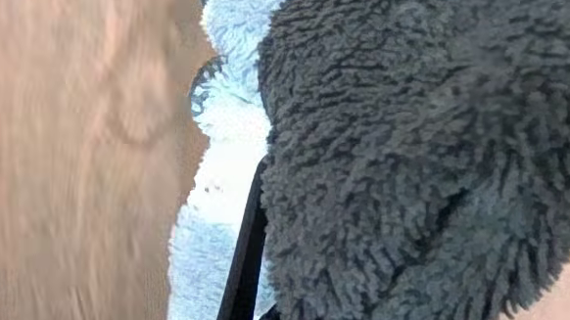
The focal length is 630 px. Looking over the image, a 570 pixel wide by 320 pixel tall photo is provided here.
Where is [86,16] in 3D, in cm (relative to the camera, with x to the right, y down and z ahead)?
(-12.4, -8.9, 38.6)

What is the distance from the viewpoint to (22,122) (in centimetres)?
42.5

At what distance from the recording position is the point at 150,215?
44.3 centimetres

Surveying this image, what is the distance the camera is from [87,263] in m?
0.470

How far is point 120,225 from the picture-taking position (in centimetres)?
45.0

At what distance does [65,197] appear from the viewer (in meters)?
0.446

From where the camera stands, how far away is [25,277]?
48.5 centimetres

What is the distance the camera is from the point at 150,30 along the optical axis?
384mm

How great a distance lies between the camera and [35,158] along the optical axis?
0.436 metres

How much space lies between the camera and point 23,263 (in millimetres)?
480
